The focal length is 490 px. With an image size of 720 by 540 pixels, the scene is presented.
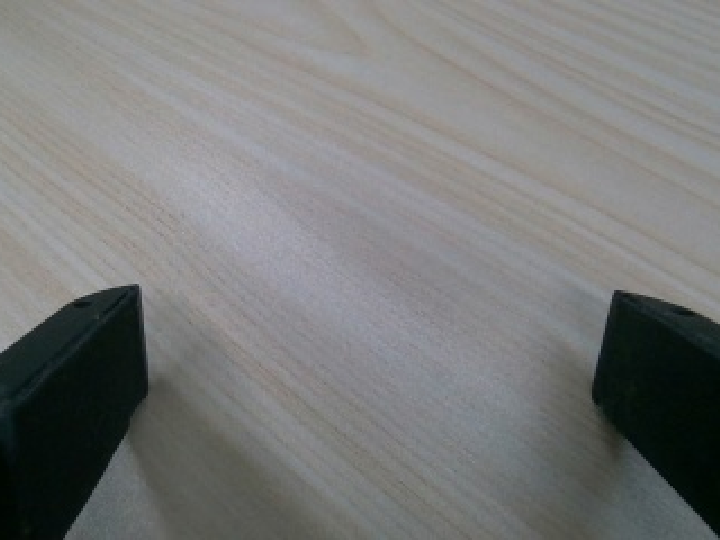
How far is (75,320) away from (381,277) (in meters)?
0.063

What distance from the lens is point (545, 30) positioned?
154 mm

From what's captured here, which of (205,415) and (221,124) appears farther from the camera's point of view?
(221,124)

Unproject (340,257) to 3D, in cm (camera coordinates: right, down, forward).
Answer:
(-0.5, -0.3, 11.2)

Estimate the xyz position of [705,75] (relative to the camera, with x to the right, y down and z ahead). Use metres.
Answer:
(0.099, -0.056, 0.148)

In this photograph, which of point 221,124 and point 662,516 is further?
point 221,124

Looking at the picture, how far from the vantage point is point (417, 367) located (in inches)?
4.01

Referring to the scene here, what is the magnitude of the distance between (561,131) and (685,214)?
3.6 centimetres

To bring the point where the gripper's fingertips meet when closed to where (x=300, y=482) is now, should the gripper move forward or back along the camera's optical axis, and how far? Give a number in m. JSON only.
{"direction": "back", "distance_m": 0.023}

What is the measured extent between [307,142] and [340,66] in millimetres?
31

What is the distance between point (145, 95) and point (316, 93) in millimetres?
48

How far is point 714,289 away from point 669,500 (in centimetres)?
4.9

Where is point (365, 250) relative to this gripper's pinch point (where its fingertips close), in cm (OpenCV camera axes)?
(0.1, -1.1, 0.1)

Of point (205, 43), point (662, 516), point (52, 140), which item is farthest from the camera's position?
point (205, 43)

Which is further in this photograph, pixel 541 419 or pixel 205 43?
pixel 205 43

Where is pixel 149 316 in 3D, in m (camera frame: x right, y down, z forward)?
(-0.046, 0.010, 0.103)

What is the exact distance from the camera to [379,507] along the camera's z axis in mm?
89

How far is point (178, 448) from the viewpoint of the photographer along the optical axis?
91mm

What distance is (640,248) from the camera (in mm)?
119

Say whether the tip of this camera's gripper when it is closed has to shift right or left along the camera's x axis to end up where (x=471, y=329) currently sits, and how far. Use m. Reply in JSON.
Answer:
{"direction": "right", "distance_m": 0.024}

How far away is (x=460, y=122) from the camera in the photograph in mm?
134

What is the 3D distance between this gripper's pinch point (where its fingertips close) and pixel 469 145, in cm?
5.2

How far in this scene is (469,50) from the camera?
14.8 centimetres

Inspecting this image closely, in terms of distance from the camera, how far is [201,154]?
0.124 meters

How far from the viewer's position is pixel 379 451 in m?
0.094

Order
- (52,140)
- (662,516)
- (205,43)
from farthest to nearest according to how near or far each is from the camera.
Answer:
(205,43) → (52,140) → (662,516)

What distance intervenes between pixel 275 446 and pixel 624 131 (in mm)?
120
